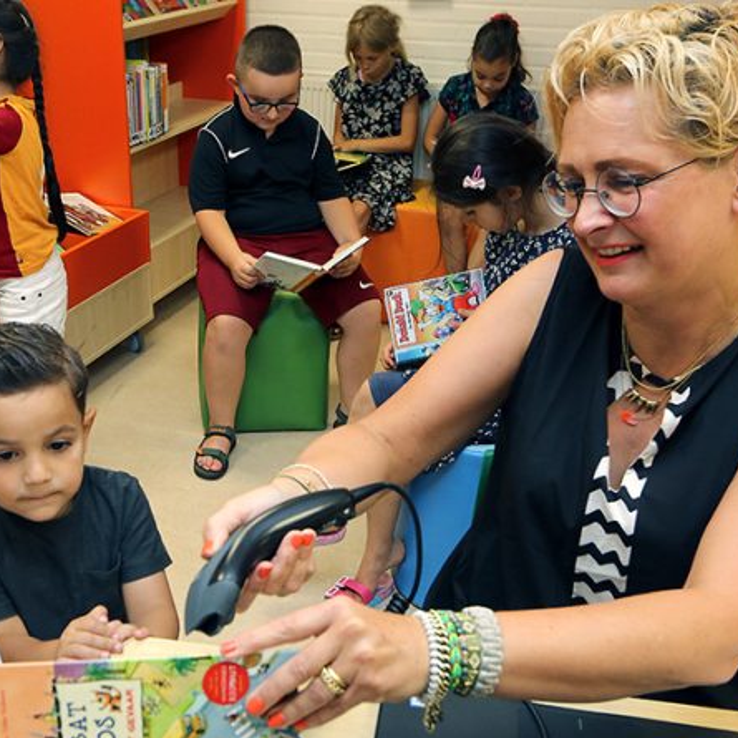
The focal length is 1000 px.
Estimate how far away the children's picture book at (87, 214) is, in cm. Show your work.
Opposite edges: (65, 219), (120, 219)
True span: about 20.6 cm
Span in the image = 120 - 65 = 55 px
Depth = focal length * true span / span in the image = 1000 * 20.6 / 55 = 374.5 cm
